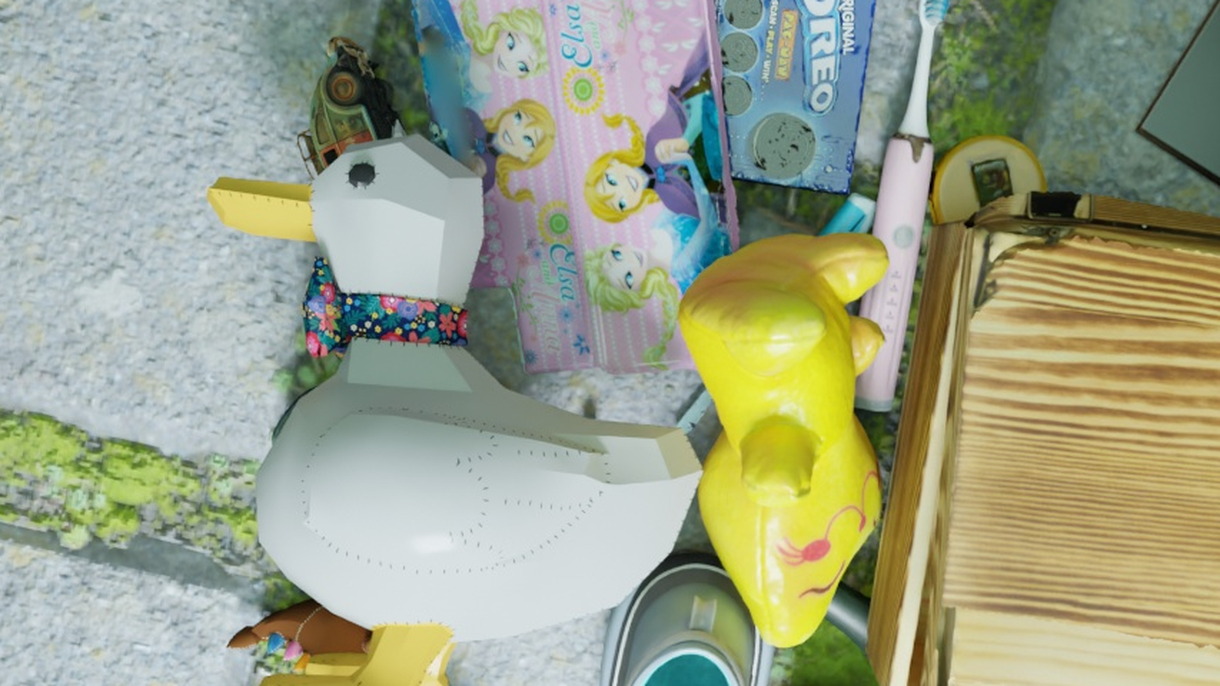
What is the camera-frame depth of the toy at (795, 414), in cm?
63.3
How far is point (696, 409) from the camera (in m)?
0.698
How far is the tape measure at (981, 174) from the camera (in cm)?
68.9
